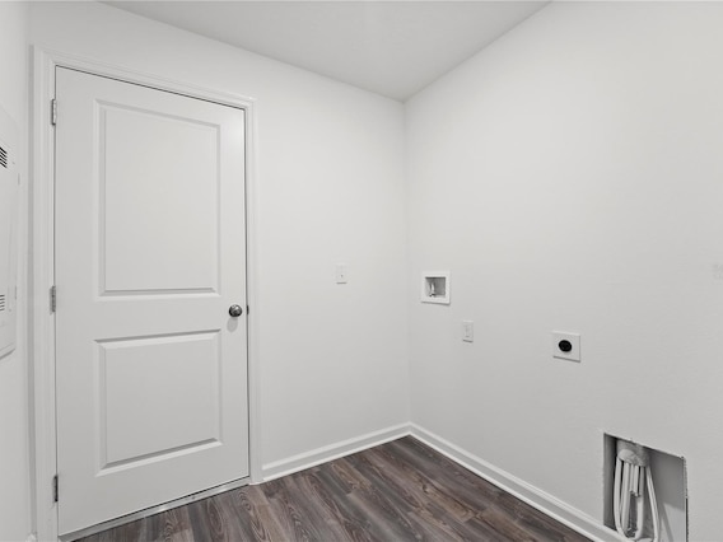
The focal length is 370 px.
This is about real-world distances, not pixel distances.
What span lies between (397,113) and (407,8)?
2.99 ft

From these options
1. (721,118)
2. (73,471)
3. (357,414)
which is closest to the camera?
(721,118)

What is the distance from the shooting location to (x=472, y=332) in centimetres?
216

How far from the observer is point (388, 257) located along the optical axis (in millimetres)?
2587

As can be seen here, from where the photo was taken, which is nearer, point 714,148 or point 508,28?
point 714,148

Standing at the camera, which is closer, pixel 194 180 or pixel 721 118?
pixel 721 118

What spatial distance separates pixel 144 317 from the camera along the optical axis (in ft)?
5.75

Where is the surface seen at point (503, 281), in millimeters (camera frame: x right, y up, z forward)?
(748, -57, 1987)

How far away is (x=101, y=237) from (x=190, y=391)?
85 centimetres

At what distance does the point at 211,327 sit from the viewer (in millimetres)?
1922

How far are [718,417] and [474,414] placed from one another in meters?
1.08

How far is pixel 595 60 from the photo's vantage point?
1.60m

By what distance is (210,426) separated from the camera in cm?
191

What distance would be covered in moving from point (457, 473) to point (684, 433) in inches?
44.1

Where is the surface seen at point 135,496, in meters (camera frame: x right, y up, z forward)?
(-1.07, -1.06, 1.72)

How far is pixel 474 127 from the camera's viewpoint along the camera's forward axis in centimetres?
214

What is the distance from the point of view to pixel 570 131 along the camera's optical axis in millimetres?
1689

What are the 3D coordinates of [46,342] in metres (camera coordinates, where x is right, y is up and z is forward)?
(-1.32, -0.30, 1.52)

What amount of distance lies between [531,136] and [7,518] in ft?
8.54

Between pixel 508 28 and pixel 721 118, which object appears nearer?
pixel 721 118

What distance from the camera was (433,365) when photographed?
2.44m

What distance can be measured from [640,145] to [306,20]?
1.58 meters

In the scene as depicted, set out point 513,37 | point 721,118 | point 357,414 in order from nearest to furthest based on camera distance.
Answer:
point 721,118 < point 513,37 < point 357,414
